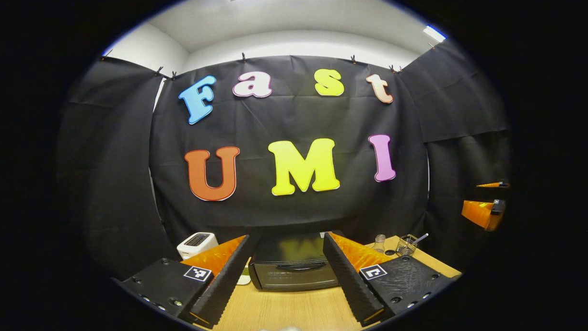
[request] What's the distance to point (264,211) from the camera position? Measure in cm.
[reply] 68.7 cm
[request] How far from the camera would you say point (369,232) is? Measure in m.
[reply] 0.721 m
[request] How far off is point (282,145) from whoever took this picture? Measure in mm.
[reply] 735 mm
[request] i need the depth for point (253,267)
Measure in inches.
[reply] 12.6 in
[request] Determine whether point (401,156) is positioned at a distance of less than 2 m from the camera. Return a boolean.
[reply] true
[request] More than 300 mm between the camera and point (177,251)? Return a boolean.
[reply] true
